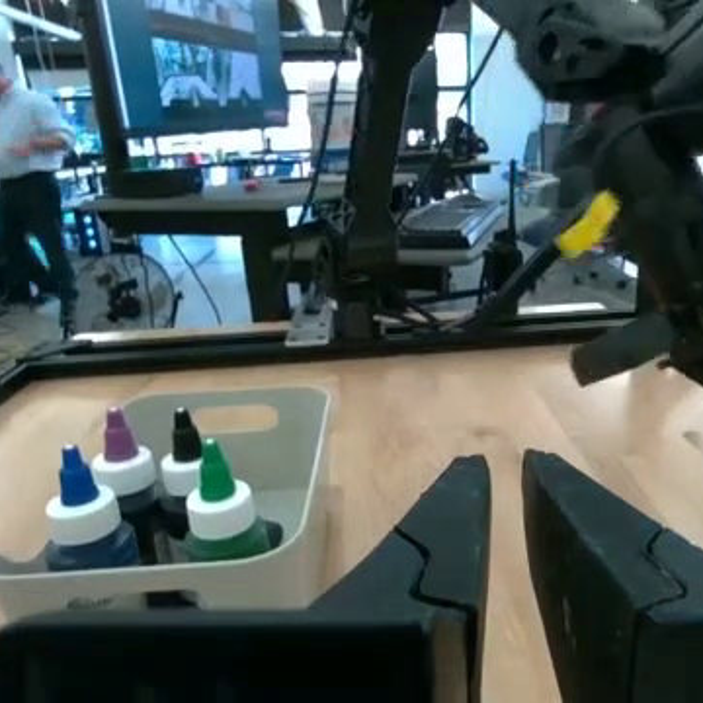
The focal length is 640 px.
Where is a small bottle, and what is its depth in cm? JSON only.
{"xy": [229, 537], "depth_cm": 26.4}
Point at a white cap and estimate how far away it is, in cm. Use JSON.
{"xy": [81, 524], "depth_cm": 26.0}
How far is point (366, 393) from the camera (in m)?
0.64
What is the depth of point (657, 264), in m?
0.34
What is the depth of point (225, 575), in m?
0.26
